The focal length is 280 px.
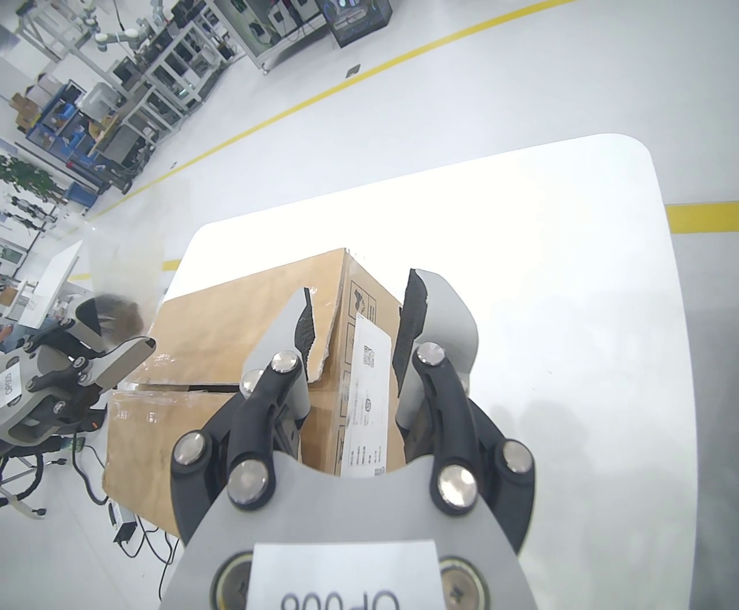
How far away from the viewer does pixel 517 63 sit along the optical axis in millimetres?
1250

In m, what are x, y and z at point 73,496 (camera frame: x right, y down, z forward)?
(-1.965, 1.378, 1.664)

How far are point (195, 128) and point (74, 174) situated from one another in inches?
112.74

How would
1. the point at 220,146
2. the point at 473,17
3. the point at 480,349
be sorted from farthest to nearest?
the point at 220,146 → the point at 473,17 → the point at 480,349

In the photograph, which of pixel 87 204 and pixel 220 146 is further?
pixel 87 204

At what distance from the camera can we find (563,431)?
0.239 meters

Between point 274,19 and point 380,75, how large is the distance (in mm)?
1672

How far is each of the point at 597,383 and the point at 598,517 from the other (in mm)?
110

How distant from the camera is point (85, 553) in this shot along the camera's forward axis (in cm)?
139.8

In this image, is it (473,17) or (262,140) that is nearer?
(473,17)

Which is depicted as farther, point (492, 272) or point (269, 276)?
point (492, 272)

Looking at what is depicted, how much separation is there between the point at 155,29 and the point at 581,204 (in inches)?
221.65

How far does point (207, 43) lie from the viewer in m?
3.776

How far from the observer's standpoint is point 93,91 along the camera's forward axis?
3577mm

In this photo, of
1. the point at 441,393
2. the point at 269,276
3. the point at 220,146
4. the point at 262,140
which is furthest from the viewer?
the point at 220,146

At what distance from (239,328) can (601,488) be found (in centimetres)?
33.7

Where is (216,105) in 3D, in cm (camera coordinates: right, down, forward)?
(-185.8, -239.1, 338.2)

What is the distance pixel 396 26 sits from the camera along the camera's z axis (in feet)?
6.385

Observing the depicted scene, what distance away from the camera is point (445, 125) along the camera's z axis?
52.05 inches

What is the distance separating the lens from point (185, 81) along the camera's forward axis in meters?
3.645

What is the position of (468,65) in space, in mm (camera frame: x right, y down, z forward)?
(569, -1225, 1406)

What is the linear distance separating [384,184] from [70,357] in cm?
46.2

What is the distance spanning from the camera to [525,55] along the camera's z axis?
1243mm
